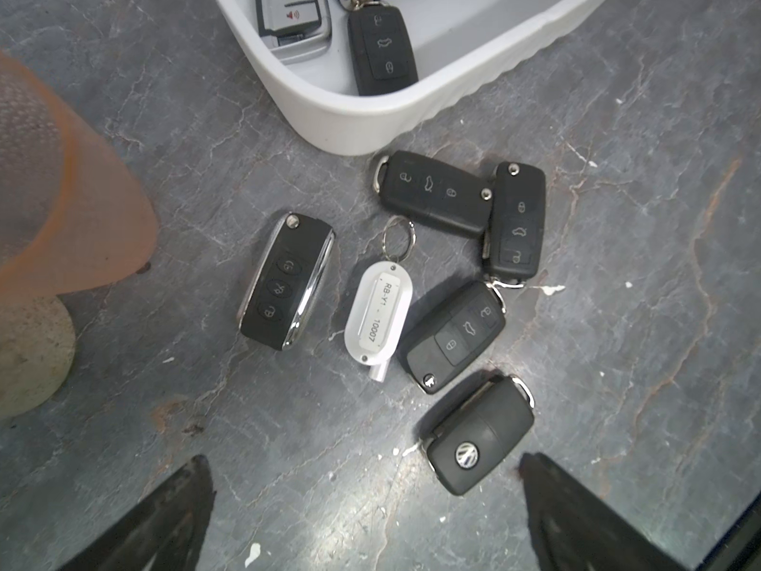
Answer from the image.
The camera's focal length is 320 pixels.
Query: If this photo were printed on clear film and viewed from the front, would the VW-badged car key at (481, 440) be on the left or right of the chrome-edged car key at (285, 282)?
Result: Right.
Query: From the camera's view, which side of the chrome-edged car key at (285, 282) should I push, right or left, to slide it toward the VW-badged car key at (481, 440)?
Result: Left.
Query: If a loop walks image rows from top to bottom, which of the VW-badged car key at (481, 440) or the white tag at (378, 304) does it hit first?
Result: The white tag.
